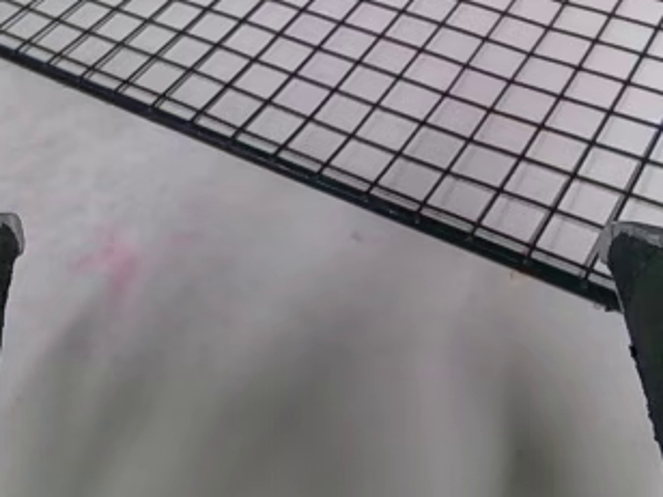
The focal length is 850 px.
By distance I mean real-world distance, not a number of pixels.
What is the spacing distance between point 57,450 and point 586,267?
0.11 metres

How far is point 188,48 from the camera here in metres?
0.24

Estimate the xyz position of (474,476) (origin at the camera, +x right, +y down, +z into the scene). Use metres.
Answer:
(0.025, 0.040, 0.153)

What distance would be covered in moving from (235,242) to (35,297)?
0.148 ft

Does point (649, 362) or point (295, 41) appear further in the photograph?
point (295, 41)

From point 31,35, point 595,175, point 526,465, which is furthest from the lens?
point 31,35

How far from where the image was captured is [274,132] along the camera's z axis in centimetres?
21.3

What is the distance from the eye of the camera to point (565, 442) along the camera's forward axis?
0.16m

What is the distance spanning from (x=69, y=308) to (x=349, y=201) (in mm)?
67

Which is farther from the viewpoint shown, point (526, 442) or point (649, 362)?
point (526, 442)

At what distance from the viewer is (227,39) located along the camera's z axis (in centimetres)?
23.8

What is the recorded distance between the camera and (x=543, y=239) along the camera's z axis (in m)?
0.19

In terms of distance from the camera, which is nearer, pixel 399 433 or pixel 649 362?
pixel 649 362

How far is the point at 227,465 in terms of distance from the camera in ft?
0.51

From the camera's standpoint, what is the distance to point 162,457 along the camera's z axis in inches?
6.08

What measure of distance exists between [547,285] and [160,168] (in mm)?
93

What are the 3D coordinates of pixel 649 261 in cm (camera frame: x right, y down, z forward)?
(3.5, 0.1, 9.7)

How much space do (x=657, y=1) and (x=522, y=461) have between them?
0.14 meters

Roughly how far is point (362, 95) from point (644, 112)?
0.07 metres

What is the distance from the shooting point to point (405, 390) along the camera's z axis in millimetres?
165

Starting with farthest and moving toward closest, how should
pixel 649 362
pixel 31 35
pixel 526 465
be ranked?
1. pixel 31 35
2. pixel 526 465
3. pixel 649 362

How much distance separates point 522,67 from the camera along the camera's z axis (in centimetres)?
22.3

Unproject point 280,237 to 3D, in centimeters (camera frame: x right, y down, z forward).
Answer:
(-1.1, -0.3, 19.0)
